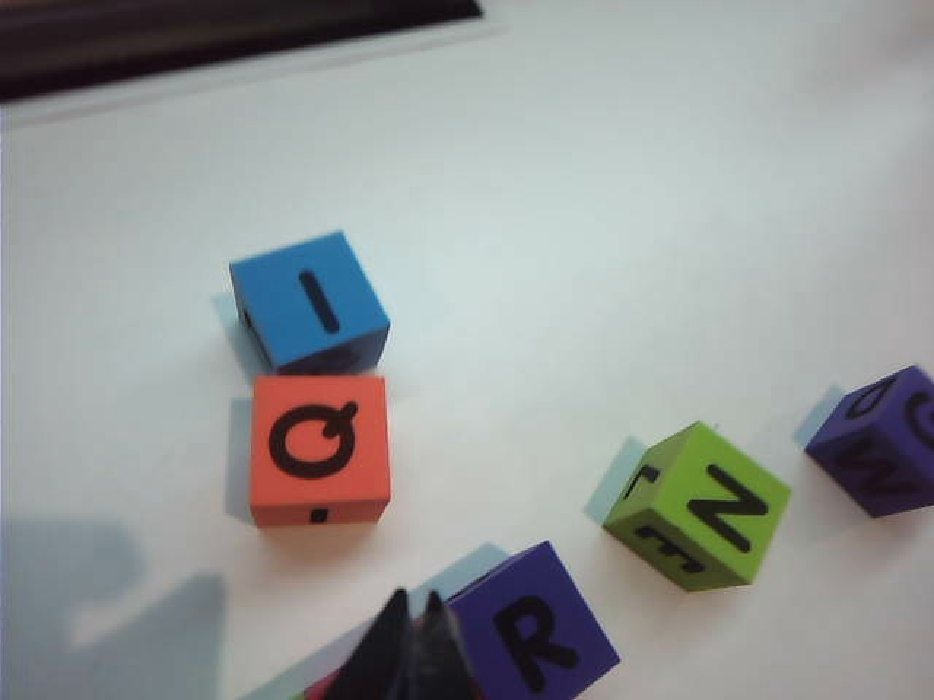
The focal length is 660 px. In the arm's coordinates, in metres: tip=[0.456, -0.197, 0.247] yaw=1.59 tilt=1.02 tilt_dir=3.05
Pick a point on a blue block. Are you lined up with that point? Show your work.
Blue block: at (310, 306)
Where the gripper would land if lowered straight down: (363, 681)
Gap right in the image ≈ -0.038 m
Gap up in the image ≈ 0.135 m
Image right, in the arm's axes = (cos(yaw), sin(yaw)) = (cos(1.59), sin(1.59)) = (-0.019, 1.000)
Image up, in the arm's axes = (-sin(yaw), cos(yaw)) = (-1.000, -0.019)
Move = gap right × image right + gap up × image up = -0.038 × (-0.019, 1.000) + 0.135 × (-1.000, -0.019) = (-0.134, -0.041) m
Goal = tip + move = (0.456, -0.197) + (-0.134, -0.041) = (0.322, -0.238) m
Length of the move = √((-0.134)² + (-0.041)²) = 0.140 m
Lined up (within 0.02 m)? 0.140 ≥ 0.02, so no
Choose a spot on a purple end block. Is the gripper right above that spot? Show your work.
Purple end block: at (536, 642)
Where the gripper would land if lowered straight down: (363, 681)
Gap right in the image ≈ 0.059 m
Gap up in the image ≈ 0.012 m
Image right, in the arm's axes = (cos(yaw), sin(yaw)) = (cos(1.59), sin(1.59)) = (-0.019, 1.000)
Image up, in the arm's axes = (-sin(yaw), cos(yaw)) = (-1.000, -0.019)
Move = gap right × image right + gap up × image up = 0.059 × (-0.019, 1.000) + 0.012 × (-1.000, -0.019) = (-0.013, 0.059) m
Goal = tip + move = (0.456, -0.197) + (-0.013, 0.059) = (0.443, -0.138) m
Length of the move = √((-0.013)² + 0.059²) = 0.060 m
Lined up (within 0.02 m)? 0.060 ≥ 0.02, so no
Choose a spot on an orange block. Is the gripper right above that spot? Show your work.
Orange block: at (318, 463)
Where the gripper would land if lowered straight down: (363, 681)
Gap right in the image ≈ -0.027 m
Gap up in the image ≈ 0.070 m
Image right, in the arm's axes = (cos(yaw), sin(yaw)) = (cos(1.59), sin(1.59)) = (-0.019, 1.000)
Image up, in the arm's axes = (-sin(yaw), cos(yaw)) = (-1.000, -0.019)
Move = gap right × image right + gap up × image up = -0.027 × (-0.019, 1.000) + 0.070 × (-1.000, -0.019) = (-0.069, -0.028) m
Goal = tip + move = (0.456, -0.197) + (-0.069, -0.028) = (0.387, -0.225) m
Length of the move = √((-0.069)² + (-0.028)²) = 0.074 m
Lined up (within 0.02 m)? 0.074 ≥ 0.02, so no
